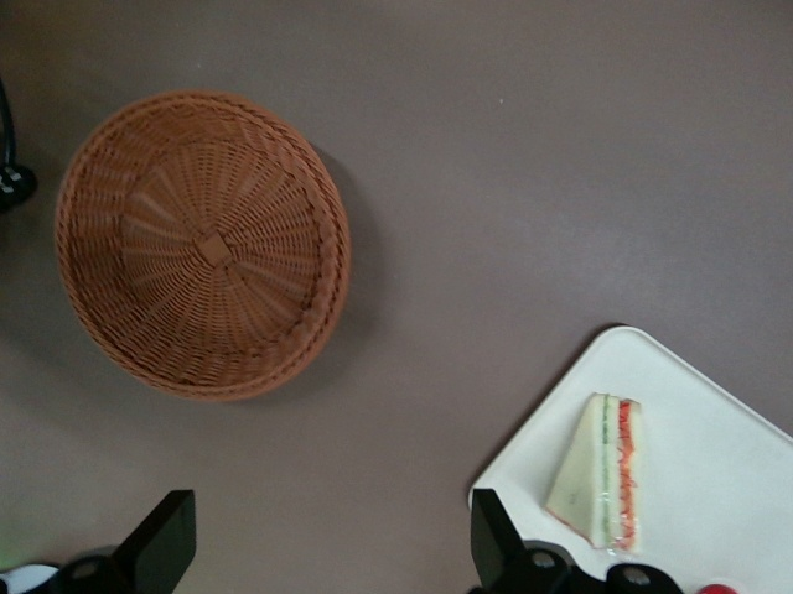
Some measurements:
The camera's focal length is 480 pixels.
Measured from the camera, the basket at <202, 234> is 48.8 cm away.
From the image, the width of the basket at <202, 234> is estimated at 29.0 cm.
